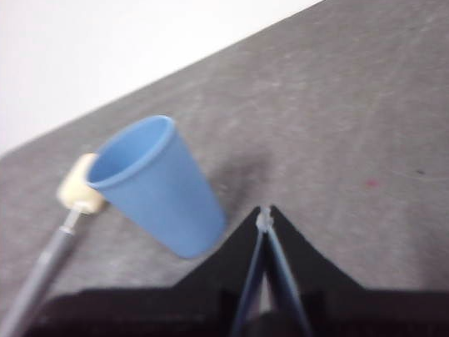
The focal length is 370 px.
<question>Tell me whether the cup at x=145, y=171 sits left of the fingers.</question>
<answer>yes</answer>
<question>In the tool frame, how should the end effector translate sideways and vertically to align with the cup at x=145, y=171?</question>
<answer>85 mm to the left, then 43 mm down</answer>
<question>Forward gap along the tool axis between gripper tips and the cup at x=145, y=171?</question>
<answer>128 mm</answer>
